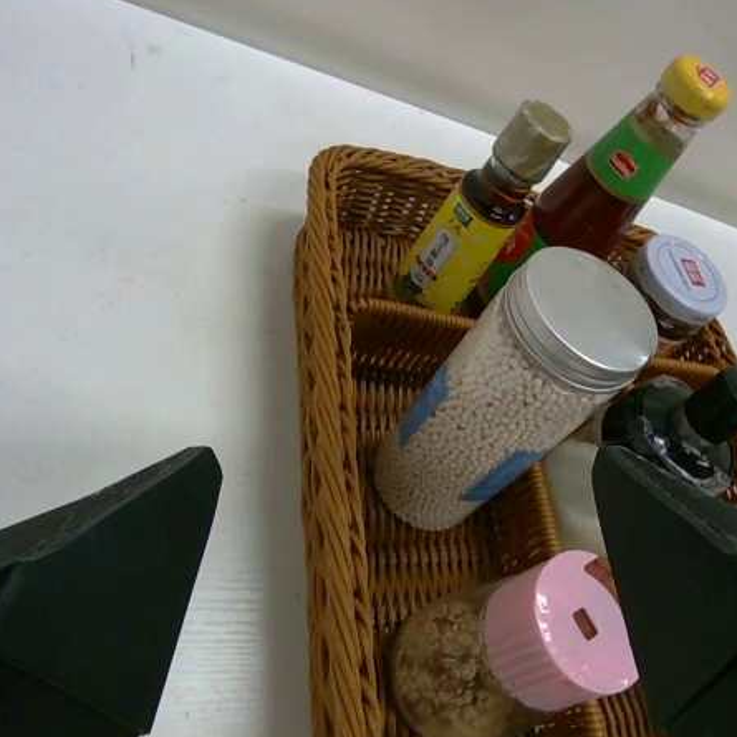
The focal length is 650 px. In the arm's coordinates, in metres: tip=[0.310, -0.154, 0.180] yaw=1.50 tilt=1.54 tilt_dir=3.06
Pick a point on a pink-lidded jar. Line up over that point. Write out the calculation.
Pink-lidded jar: pixel (507, 653)
Spot straight below the gripper: (237, 648)
Offset right in the picture ~ 0.070 m
Offset up in the picture ~ -0.016 m
Picture right, in the arm's axes = (cos(yaw), sin(yaw)) = (cos(1.50), sin(1.50)) = (0.071, 0.997)
Picture up, in the arm's axes = (-sin(yaw), cos(yaw)) = (-0.997, 0.071)
Move = offset right * picture right + offset up * picture up = 0.070 * (0.071, 0.997) + (-0.016) * (-0.997, 0.071) = (0.021, 0.069) m
New position = tip + move = (0.310, -0.154) + (0.021, 0.069) = (0.331, -0.085) m
Distance to move = sqrt(0.021**2 + 0.069**2) = 0.072 m
Lined up before the move (within 0.02 m)? 0.072 >= 0.02, so no
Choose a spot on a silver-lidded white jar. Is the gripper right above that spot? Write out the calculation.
Silver-lidded white jar: pixel (565, 335)
Spot straight below the gripper: (237, 648)
Offset right in the picture ~ 0.061 m
Offset up in the picture ~ 0.070 m
Picture right, in the arm's axes = (cos(yaw), sin(yaw)) = (cos(1.50), sin(1.50)) = (0.071, 0.997)
Picture up, in the arm's axes = (-sin(yaw), cos(yaw)) = (-0.997, 0.071)
Move = offset right * picture right + offset up * picture up = 0.061 * (0.071, 0.997) + 0.070 * (-0.997, 0.071) = (-0.065, 0.066) m
New position = tip + move = (0.310, -0.154) + (-0.065, 0.066) = (0.245, -0.088) m
Distance to move = sqrt((-0.065)**2 + 0.066**2) = 0.093 m
Lined up (within 0.02 m)? 0.093 >= 0.02, so no
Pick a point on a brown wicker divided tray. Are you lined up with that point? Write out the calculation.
Brown wicker divided tray: pixel (371, 351)
Spot straight below the gripper: (237, 648)
Offset right in the picture ~ 0.039 m
Offset up in the picture ~ 0.154 m
Picture right, in the arm's axes = (cos(yaw), sin(yaw)) = (cos(1.50), sin(1.50)) = (0.071, 0.997)
Picture up, in the arm's axes = (-sin(yaw), cos(yaw)) = (-0.997, 0.071)
Move = offset right * picture right + offset up * picture up = 0.039 * (0.071, 0.997) + 0.154 * (-0.997, 0.071) = (-0.151, 0.050) m
New position = tip + move = (0.310, -0.154) + (-0.151, 0.050) = (0.159, -0.104) m
Distance to move = sqrt((-0.151)**2 + 0.050**2) = 0.159 m
Lined up (within 0.02 m)? 0.159 >= 0.02, so no
